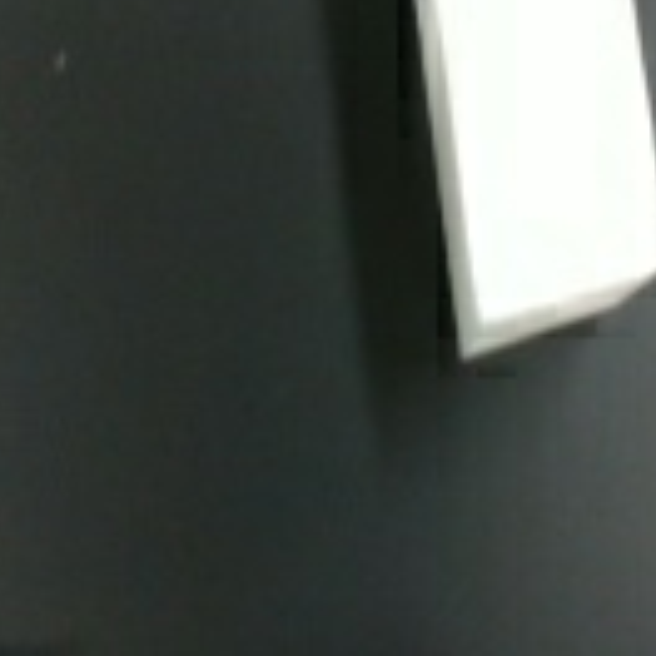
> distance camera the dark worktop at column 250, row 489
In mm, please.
153
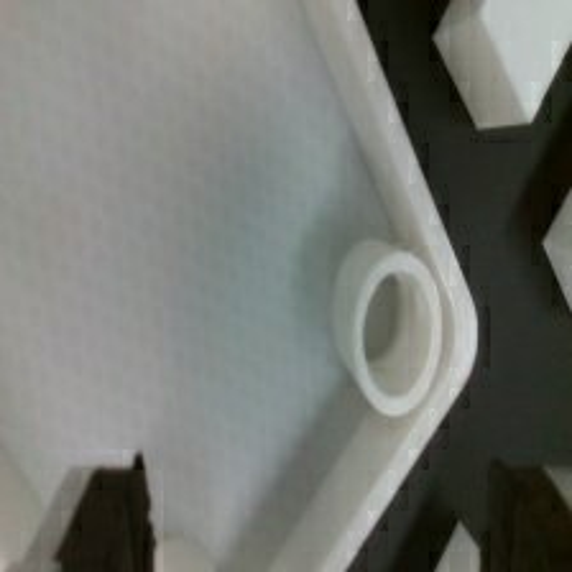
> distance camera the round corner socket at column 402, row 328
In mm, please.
162
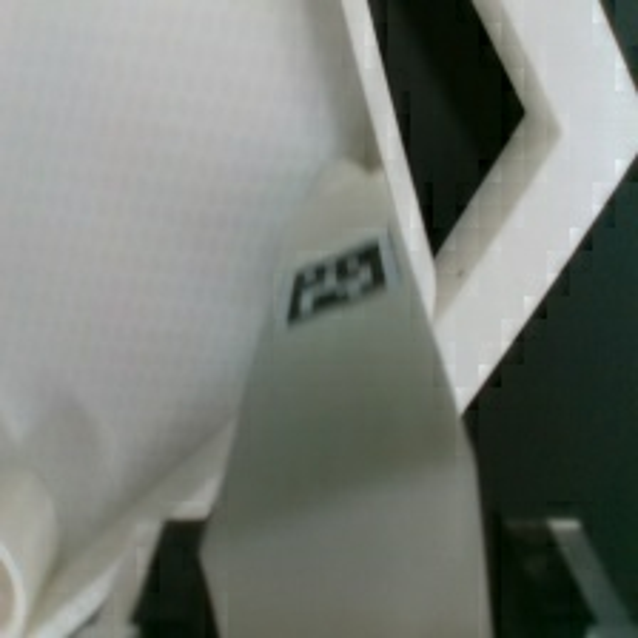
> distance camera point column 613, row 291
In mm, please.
179
